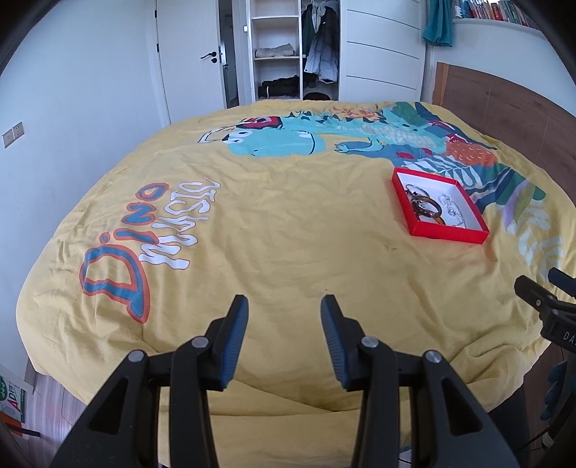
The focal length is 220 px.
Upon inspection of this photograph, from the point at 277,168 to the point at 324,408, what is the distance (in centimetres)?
51.4

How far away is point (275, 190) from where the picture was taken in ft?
1.551

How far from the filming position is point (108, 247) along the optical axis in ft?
1.146

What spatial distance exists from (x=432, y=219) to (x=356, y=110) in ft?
3.090

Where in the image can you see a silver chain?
(455,211)

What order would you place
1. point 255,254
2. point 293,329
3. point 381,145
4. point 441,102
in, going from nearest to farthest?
point 293,329
point 255,254
point 381,145
point 441,102

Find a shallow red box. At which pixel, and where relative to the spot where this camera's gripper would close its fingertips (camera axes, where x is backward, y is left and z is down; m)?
[450,232], offset (-0.213, -0.323, -0.055)

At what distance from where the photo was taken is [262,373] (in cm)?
21.7

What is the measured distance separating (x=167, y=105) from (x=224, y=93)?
81.0cm

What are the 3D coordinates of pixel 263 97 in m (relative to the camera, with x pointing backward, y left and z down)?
(-1.547, 0.181, -1.204)

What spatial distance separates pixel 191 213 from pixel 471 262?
562mm

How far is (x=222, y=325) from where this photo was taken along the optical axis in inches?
3.45

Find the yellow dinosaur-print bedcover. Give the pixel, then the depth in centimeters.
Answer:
(288, 234), 37.2 centimeters

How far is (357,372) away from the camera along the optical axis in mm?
66

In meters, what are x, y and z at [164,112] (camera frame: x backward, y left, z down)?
(-1.868, 1.336, -1.442)

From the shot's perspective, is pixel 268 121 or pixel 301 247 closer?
pixel 301 247

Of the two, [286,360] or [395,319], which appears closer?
[286,360]

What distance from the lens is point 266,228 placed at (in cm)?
38.4

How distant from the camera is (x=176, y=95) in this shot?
5.561ft

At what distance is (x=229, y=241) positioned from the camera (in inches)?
14.13
